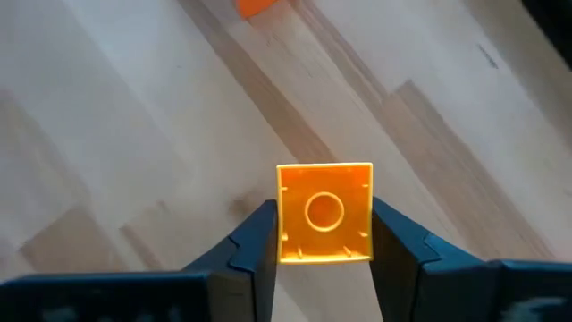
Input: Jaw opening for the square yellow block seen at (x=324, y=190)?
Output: In reality, the square yellow block seen at (x=324, y=190) is 3.0 centimetres wide.
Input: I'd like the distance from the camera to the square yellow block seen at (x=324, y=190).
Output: The range from the camera to the square yellow block seen at (x=324, y=190) is 9.4 centimetres.
